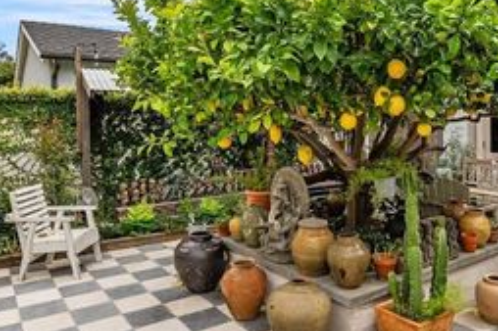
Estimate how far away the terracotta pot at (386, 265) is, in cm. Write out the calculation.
Endpoints: (385, 251), (385, 280)
Actual size ~ 22.2 cm
Apparent size = 280 - 251 = 29 px
Focal length ~ 440 px
Distance = focal length * actual size / apparent size = 440 * 22.2 / 29 = 336.8 cm
